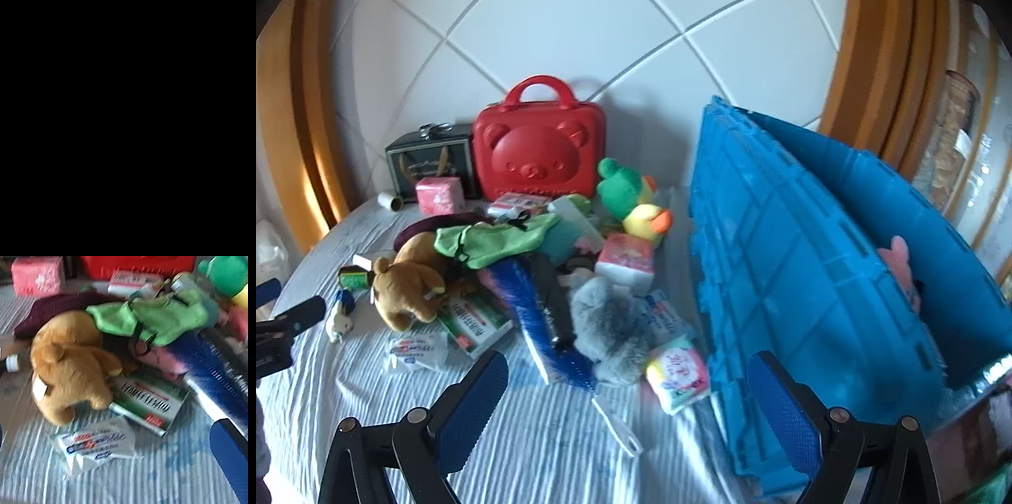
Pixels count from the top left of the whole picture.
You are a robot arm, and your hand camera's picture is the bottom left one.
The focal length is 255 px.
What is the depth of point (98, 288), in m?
0.577
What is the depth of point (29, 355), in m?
0.437
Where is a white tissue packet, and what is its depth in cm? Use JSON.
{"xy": [96, 441], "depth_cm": 30.7}
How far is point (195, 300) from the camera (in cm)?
40.9
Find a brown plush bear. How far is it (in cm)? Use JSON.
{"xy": [71, 363], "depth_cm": 29.4}
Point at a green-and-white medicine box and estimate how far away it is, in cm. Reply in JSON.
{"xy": [148, 403], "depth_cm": 35.7}
